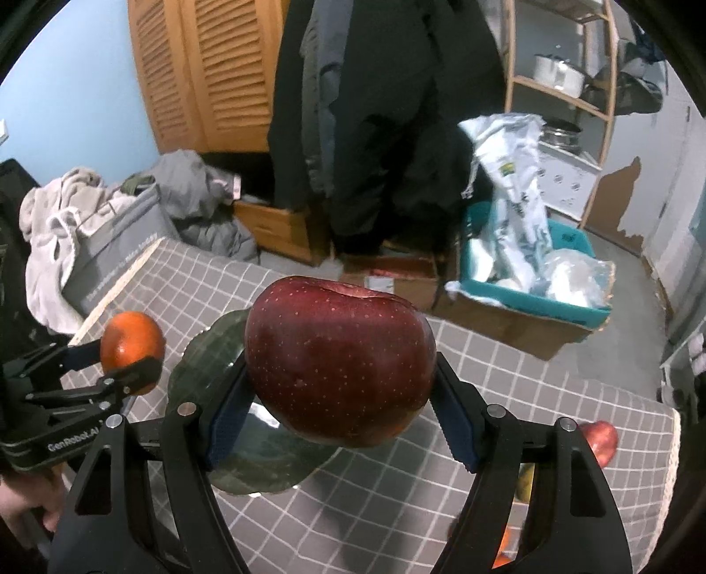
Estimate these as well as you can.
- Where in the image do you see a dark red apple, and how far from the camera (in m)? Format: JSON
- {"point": [340, 367], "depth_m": 0.076}
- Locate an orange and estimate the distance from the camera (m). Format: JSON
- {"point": [131, 340], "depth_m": 0.146}
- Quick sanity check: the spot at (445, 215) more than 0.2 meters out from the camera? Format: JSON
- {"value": true}
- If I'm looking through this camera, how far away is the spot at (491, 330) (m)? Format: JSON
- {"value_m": 0.502}
